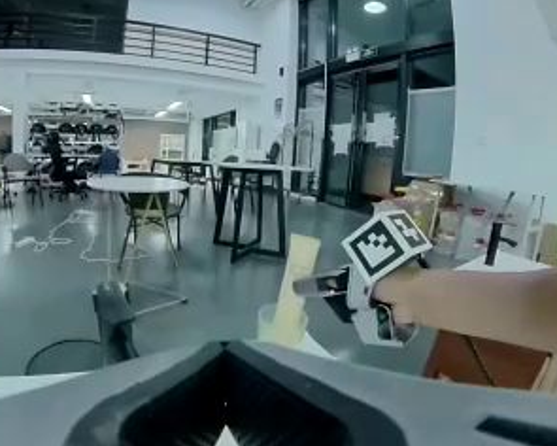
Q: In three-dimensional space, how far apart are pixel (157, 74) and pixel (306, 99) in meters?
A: 3.24
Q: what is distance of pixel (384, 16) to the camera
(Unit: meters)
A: 4.14
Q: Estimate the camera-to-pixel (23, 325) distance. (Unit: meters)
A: 0.97
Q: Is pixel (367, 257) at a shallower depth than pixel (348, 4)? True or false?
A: True.
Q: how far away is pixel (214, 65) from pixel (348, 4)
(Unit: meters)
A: 3.21
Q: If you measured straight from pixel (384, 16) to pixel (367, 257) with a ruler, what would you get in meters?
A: 5.44
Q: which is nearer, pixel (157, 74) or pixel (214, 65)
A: pixel (157, 74)
